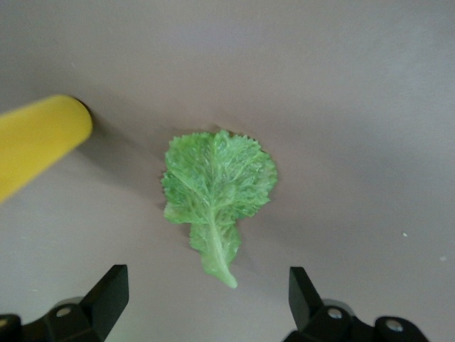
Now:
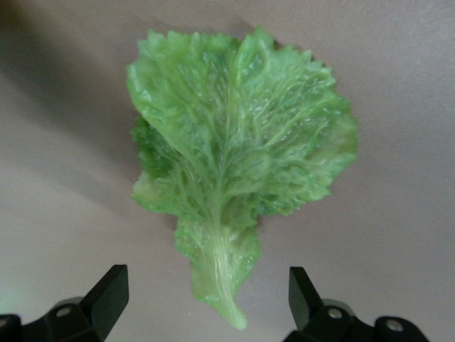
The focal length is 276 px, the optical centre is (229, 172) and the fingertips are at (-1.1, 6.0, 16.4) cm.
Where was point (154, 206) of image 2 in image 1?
[177, 220]
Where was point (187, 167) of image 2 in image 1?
[193, 196]
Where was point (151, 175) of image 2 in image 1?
[173, 204]
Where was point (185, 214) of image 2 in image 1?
[196, 221]
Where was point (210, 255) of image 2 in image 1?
[211, 243]
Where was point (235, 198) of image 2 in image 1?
[221, 210]
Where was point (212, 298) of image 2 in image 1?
[215, 269]
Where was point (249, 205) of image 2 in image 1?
[229, 213]
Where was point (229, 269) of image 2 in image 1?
[223, 251]
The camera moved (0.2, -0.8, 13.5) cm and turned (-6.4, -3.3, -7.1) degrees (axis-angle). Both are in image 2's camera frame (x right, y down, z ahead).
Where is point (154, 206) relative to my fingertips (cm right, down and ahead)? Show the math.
In image 1: (177, 220)
Lens distortion: small
With the camera's turn undone = (177, 220) rotated by (6.4, 3.3, 7.1) degrees = (190, 183)
Disparity in x = 190 - 154 = 36 px
Pixels from centre = 190 - 229 = -39 px
Depth = (focal length * move right - pixels from centre * move ahead) / disparity = (276 * 0.2 - (-39) * 13.5) / 36 = (55.2 - (-526.5)) / 36 = 581.7 / 36 = 16.2 cm
Right of the camera = (x - centre x) * depth / focal length = (154 - 229) * 16.2 / 276 = -4.4 cm
Down from the camera = (y - centre y) * depth / focal length = (206 - 172) * 16.2 / 276 = 2.0 cm
Offset = (right, down, depth) - fingertips = (-4.4, 2.0, 16.2) - (-1.1, 6.0, 16.4) = (-3.3, -4.0, -0.2) cm
Is that point where the fingertips would close? no
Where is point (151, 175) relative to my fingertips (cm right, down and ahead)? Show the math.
In image 1: (173, 204)
Lens distortion: small
With the camera's turn undone = (173, 204) rotated by (6.4, 3.3, 7.1) degrees = (188, 167)
Disparity in x = 188 - 151 = 37 px
Pixels from centre = 188 - 229 = -41 px
Depth = (focal length * move right - pixels from centre * move ahead) / disparity = (276 * 0.2 - (-41) * 13.5) / 37 = (55.2 - (-553.5)) / 37 = 608.7 / 37 = 16.5 cm
Right of the camera = (x - centre x) * depth / focal length = (151 - 229) * 16.5 / 276 = -4.7 cm
Down from the camera = (y - centre y) * depth / focal length = (175 - 172) * 16.5 / 276 = 0.2 cm
Offset = (right, down, depth) - fingertips = (-4.7, 0.2, 16.5) - (-1.1, 6.0, 16.4) = (-3.6, -5.8, 0.1) cm
Is that point where the fingertips would close? no
